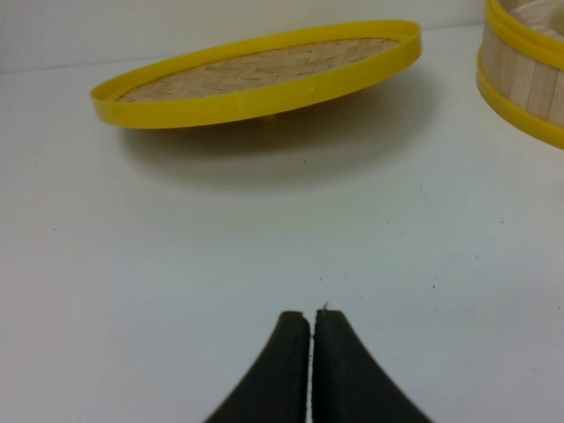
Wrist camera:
Along the camera's viewing axis, the spot at pixel x=54, y=346 is 0.29 m out.
Along the camera's viewing axis, the spot at pixel x=81, y=403 is 0.26 m out.
Along the camera's viewing axis, the spot at pixel x=123, y=367 is 0.28 m out.
Along the camera's viewing axis, the spot at pixel x=388, y=64 is 0.35 m out.
Along the camera's viewing axis, the spot at pixel x=434, y=398 is 0.25 m out.
Along the camera's viewing axis, the spot at pixel x=294, y=392 is 0.08 m out.
From where the picture was taken, the spot at pixel x=32, y=138 is about 0.47 m away.
